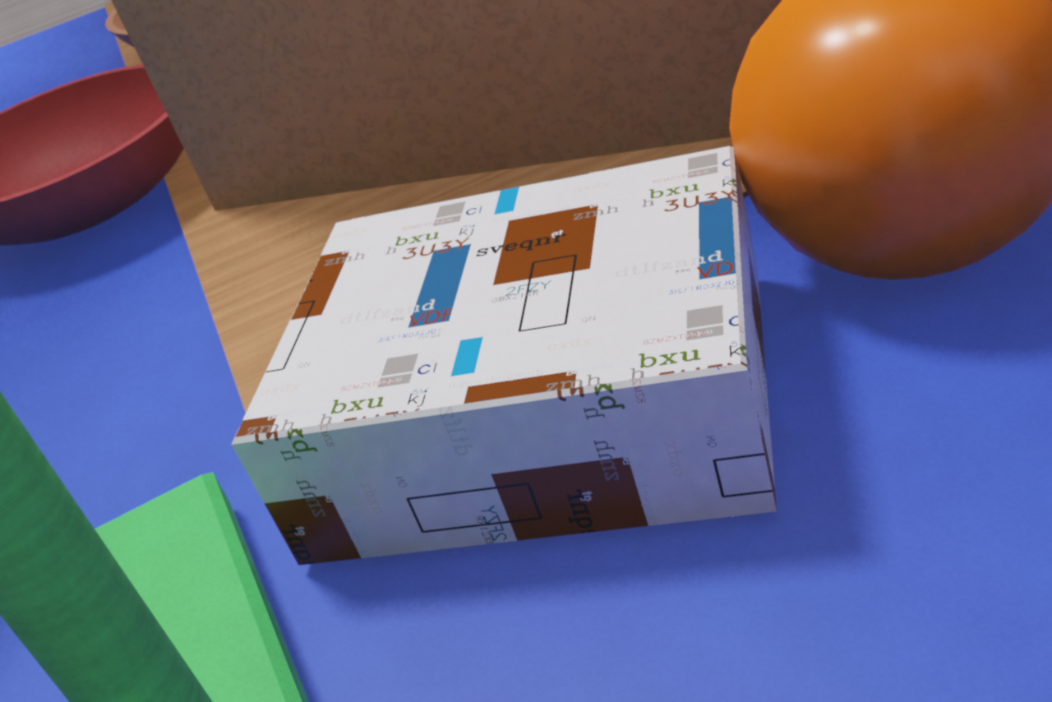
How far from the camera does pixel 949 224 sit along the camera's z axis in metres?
0.20

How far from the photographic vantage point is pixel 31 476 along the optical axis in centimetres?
12.4

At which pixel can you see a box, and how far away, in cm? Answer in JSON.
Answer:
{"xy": [521, 369], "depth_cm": 18.9}

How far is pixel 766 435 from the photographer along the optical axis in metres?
0.19

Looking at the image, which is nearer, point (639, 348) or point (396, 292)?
point (639, 348)

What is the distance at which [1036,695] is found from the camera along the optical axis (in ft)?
0.51

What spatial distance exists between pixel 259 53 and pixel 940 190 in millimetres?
194

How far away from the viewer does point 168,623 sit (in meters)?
0.20

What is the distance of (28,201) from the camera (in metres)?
0.34

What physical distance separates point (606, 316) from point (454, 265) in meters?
0.04

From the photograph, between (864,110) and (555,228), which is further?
(555,228)

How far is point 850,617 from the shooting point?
0.566 feet

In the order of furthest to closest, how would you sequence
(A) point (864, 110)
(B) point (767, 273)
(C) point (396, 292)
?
(B) point (767, 273)
(C) point (396, 292)
(A) point (864, 110)

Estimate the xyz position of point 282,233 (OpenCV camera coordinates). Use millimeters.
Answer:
(-69, -34, 330)

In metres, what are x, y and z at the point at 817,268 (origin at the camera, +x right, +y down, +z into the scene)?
(0.062, -0.018, 0.246)

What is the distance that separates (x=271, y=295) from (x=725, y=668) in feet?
0.57

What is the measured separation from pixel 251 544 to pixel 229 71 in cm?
15.5

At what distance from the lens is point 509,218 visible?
231 millimetres
